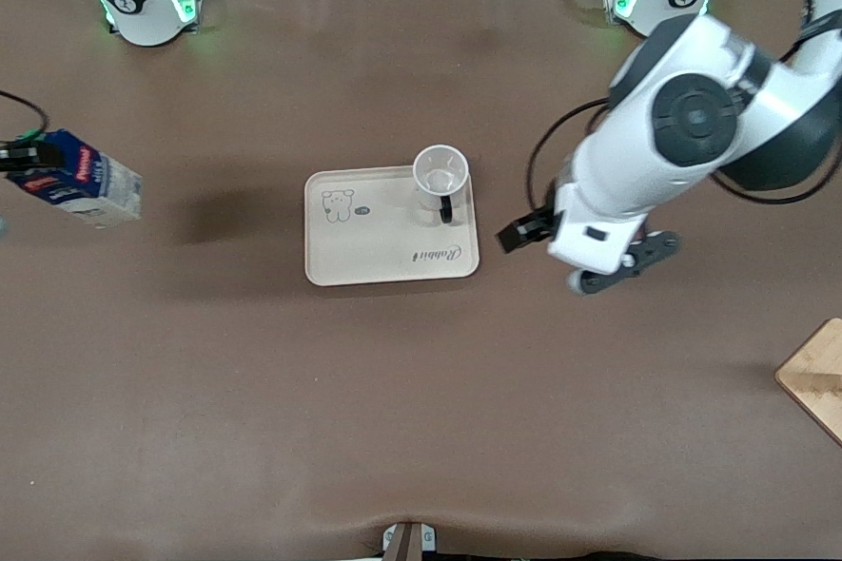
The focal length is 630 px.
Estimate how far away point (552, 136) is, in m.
1.20
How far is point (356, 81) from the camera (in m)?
1.24
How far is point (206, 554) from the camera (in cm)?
95.4
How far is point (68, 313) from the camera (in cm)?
109.5
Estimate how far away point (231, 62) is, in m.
1.27
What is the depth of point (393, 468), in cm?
99.5
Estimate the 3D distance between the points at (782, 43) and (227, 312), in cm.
119.8
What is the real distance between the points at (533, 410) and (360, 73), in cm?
70.8
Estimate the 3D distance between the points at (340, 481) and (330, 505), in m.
0.04
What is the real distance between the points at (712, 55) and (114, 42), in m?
1.19
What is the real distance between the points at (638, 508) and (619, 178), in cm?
68.1
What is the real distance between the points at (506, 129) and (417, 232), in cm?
27.1
